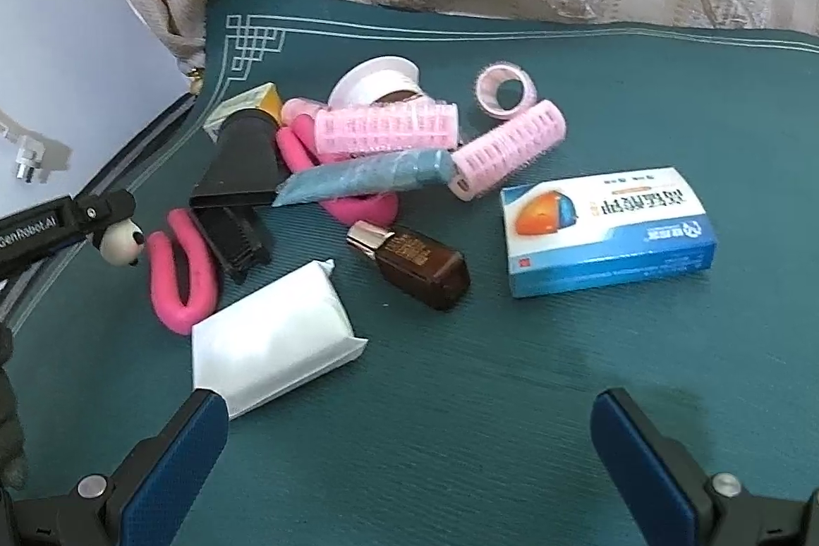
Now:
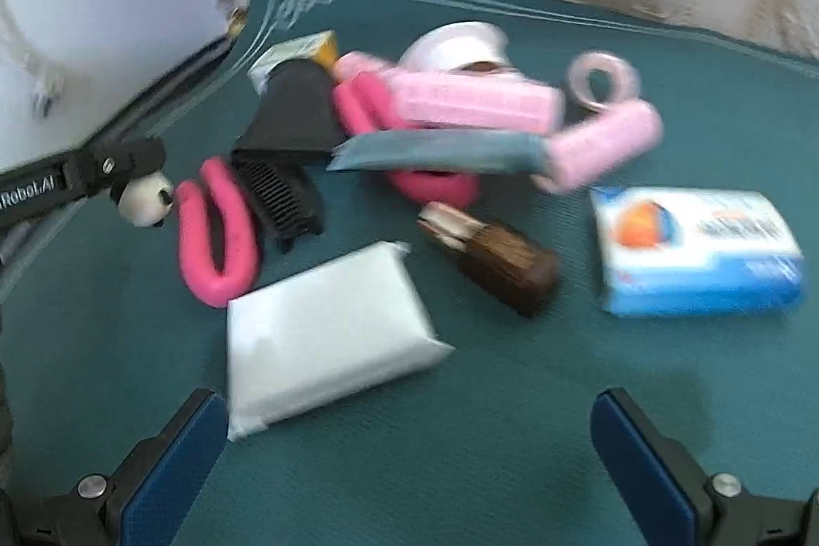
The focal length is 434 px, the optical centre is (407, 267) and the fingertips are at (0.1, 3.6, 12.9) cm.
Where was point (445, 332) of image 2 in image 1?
[364, 330]
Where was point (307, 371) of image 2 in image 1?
[255, 375]
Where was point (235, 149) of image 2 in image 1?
[193, 197]
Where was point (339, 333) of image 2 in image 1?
[277, 340]
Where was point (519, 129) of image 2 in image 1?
[427, 147]
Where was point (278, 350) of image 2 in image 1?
[231, 361]
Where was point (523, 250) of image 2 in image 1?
[428, 251]
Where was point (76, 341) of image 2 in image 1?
[68, 378]
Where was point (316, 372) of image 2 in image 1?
[262, 376]
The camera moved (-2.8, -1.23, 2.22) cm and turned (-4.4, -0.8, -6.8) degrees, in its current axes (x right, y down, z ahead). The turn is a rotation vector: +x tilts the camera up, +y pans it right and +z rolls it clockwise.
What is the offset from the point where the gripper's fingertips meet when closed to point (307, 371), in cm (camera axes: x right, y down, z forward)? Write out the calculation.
Match in image 1: (255, 375)
Lens distortion: too large to triangulate
Depth by eye ≈ 13.8 cm
Right of the camera ≈ -3.3 cm
Down from the camera ≈ 3.4 cm
From the fingertips = (right, down, depth) − fingertips = (-3.3, 3.4, 13.8) − (0.1, 3.6, 12.9) = (-3.4, -0.2, 0.9) cm
Between the fingers? maybe
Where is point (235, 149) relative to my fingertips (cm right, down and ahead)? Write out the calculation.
Match in image 1: (193, 197)
Lens distortion: too large to triangulate
Depth by eye ≈ 21.2 cm
Right of the camera ≈ -9.2 cm
Down from the camera ≈ -6.3 cm
From the fingertips = (right, down, depth) − fingertips = (-9.2, -6.3, 21.2) − (0.1, 3.6, 12.9) = (-9.3, -9.9, 8.3) cm
Between the fingers? no
